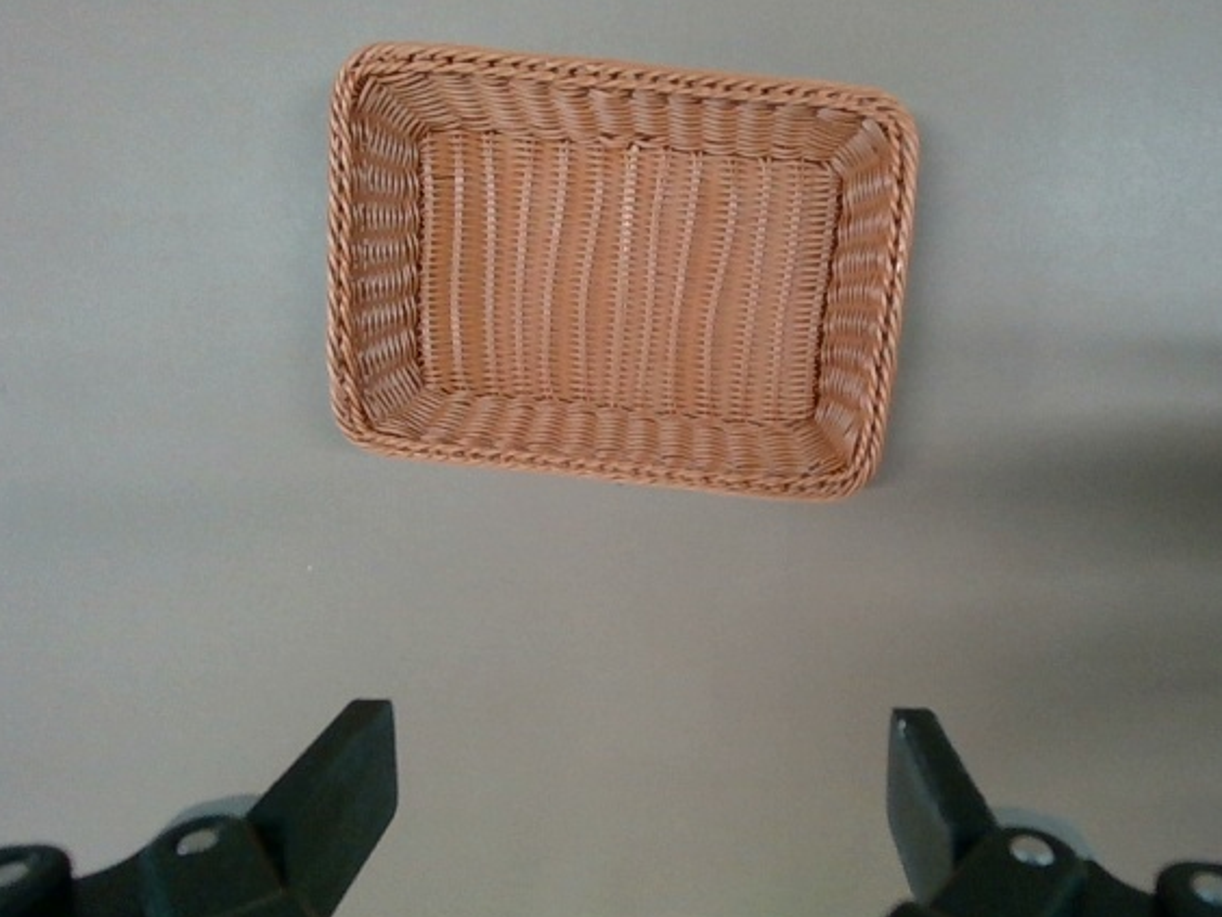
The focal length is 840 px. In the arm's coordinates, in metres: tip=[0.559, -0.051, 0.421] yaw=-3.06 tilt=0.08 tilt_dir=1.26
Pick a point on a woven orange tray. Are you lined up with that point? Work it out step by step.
Woven orange tray: pixel (609, 269)
Going straight down, the gripper lands at: (698, 432)
Offset right in the image ≈ -0.057 m
Offset up in the image ≈ 0.108 m
Image right, in the arm's axes = (cos(yaw), sin(yaw)) = (cos(-3.06), sin(-3.06)) = (-0.997, -0.082)
Image up, in the arm's axes = (-sin(yaw), cos(yaw)) = (0.082, -0.997)
Move = offset right × image right + offset up × image up = -0.057 × (-0.997, -0.082) + 0.108 × (0.082, -0.997) = (0.066, -0.103) m
Goal = tip + move = (0.559, -0.051) + (0.066, -0.103) = (0.625, -0.154) m
Length of the move = √(0.066² + (-0.103)²) = 0.122 m
Lined up (within 0.02 m)? 0.122 ≥ 0.02, so no
